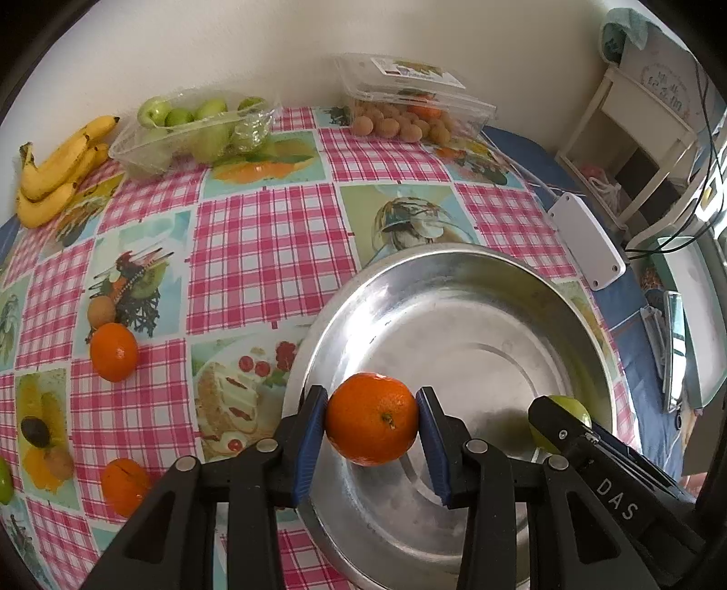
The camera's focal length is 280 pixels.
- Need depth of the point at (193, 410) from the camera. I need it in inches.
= 5.4
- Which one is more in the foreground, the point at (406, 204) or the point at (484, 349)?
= point at (484, 349)
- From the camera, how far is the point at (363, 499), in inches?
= 5.2
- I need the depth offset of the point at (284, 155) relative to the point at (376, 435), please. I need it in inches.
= 5.7
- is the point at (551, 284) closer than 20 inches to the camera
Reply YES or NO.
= YES
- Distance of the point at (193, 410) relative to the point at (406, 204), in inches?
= 9.0
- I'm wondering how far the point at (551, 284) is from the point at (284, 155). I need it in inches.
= 10.7
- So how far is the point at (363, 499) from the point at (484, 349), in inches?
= 5.0
